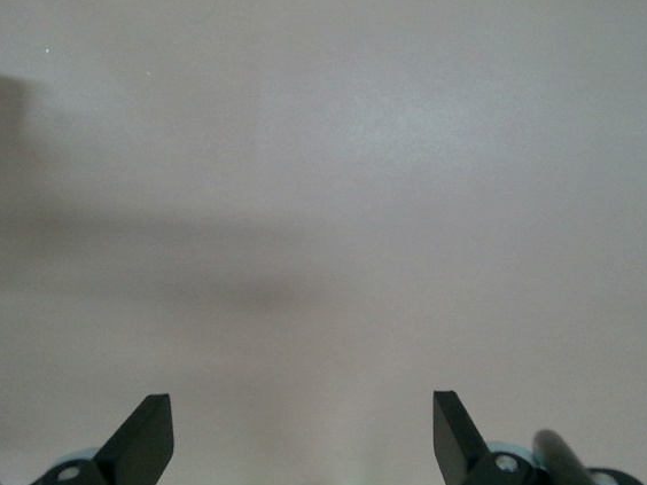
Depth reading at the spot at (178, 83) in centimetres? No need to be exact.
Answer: 61 centimetres
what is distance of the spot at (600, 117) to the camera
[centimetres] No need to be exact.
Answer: 61 centimetres
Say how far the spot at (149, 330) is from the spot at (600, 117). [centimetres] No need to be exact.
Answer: 72 centimetres
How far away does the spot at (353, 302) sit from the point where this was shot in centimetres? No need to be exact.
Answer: 66 centimetres
